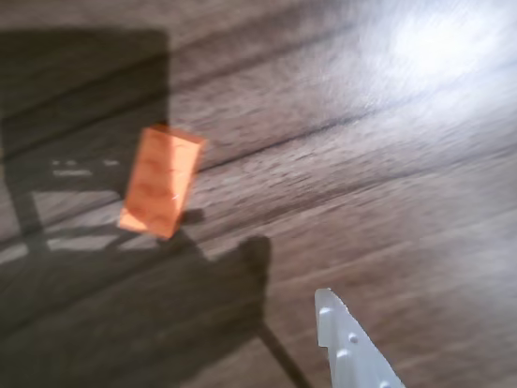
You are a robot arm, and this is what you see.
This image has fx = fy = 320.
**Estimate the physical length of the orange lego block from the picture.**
~3.4 centimetres.

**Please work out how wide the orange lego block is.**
~1.8 centimetres.

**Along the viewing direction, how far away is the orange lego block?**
~10.1 centimetres.

